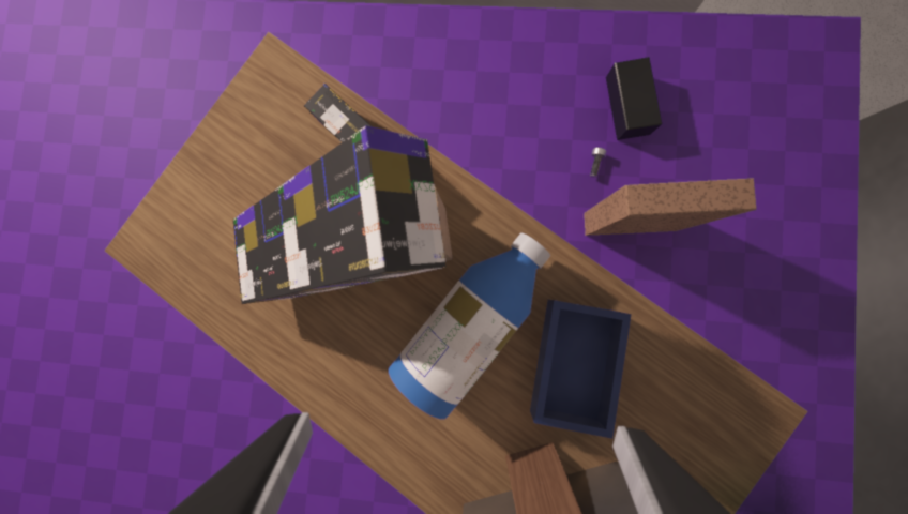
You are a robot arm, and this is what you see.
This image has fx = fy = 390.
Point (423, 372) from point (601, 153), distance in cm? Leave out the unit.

23.4

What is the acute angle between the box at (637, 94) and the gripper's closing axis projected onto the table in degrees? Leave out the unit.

80

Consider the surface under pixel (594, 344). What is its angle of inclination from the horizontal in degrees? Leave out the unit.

0

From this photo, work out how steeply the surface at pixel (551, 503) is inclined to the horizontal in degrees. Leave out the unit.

77

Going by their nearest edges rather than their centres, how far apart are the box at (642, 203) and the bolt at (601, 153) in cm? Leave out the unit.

3.0

